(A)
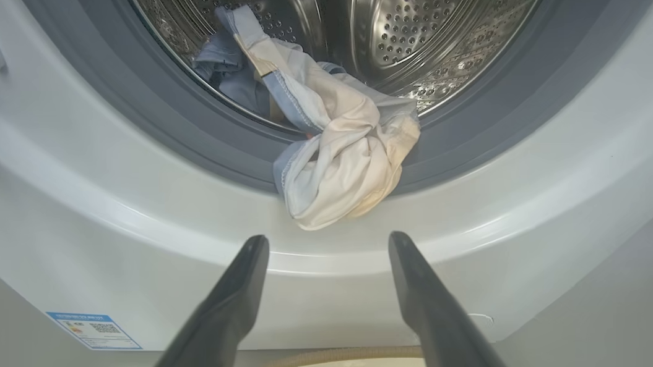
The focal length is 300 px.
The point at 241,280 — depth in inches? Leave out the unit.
3.3
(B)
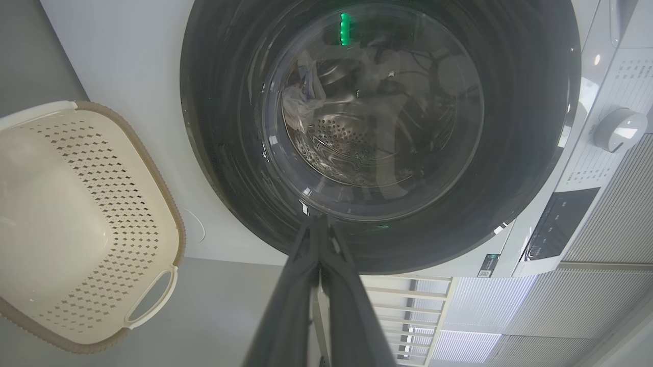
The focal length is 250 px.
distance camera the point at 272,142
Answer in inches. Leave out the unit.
14.4
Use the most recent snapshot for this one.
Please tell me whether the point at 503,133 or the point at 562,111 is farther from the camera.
point at 503,133
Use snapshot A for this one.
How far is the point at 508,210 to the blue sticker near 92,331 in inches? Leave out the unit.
17.9
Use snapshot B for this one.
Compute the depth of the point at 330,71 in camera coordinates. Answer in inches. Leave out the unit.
12.5
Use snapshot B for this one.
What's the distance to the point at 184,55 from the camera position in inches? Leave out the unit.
11.1
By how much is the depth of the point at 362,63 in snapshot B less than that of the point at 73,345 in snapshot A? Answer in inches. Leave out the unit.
3.5
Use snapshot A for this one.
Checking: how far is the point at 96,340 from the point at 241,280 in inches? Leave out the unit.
16.5
